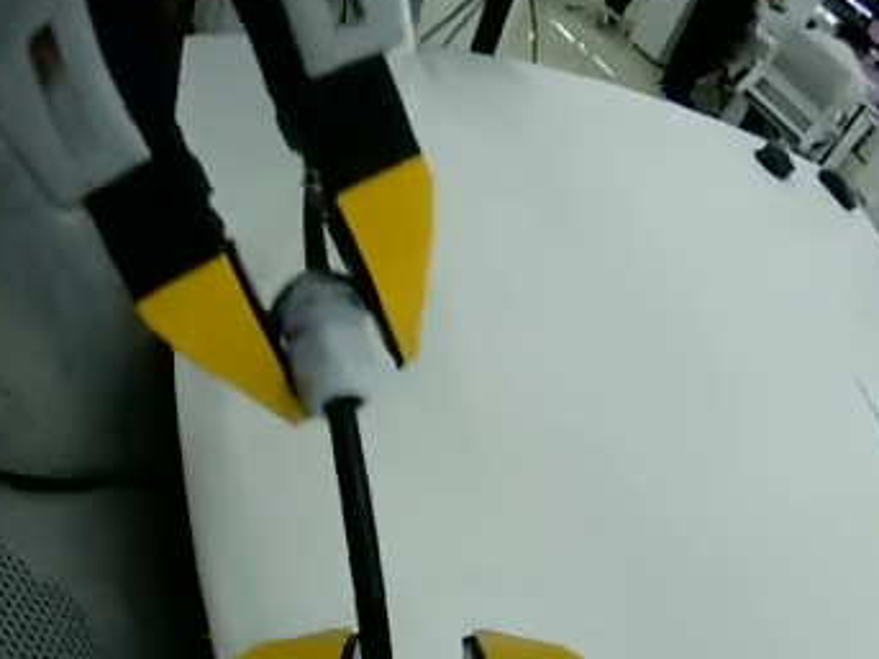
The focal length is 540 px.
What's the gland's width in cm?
~2.0 cm

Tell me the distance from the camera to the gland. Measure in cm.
~11.4 cm

